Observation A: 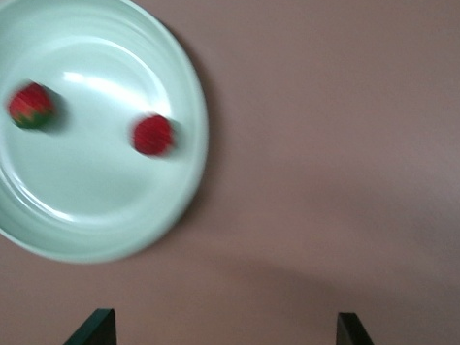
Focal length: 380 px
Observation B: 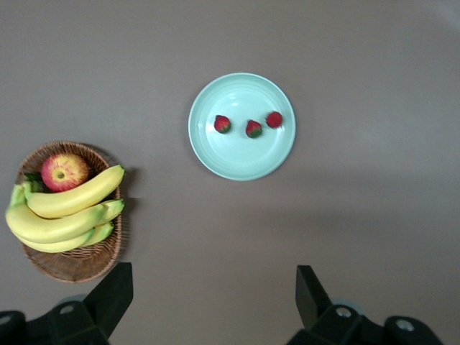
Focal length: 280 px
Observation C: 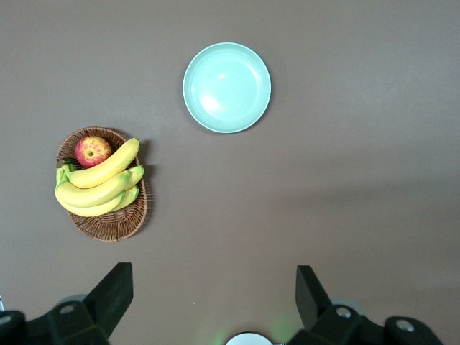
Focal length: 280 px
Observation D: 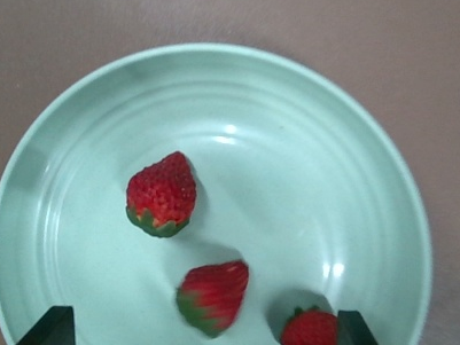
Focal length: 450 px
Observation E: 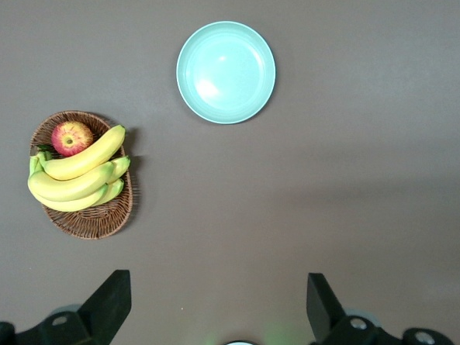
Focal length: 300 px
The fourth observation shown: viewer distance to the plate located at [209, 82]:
20 centimetres
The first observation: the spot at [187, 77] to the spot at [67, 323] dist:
23 centimetres
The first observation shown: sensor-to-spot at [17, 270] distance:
32 centimetres
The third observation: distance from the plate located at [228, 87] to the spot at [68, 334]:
62 centimetres
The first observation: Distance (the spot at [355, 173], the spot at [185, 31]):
16 centimetres
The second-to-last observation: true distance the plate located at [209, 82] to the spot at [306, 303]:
12 centimetres
